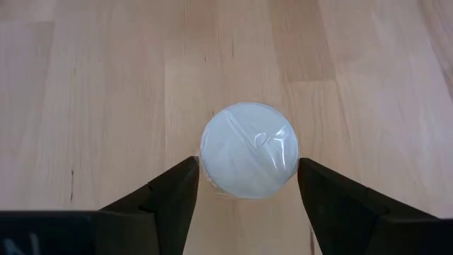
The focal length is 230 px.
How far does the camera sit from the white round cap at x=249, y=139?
~0.101 m.
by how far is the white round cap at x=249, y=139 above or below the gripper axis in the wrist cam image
0.017 m up.
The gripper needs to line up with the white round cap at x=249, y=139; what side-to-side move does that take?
0.001 m left.
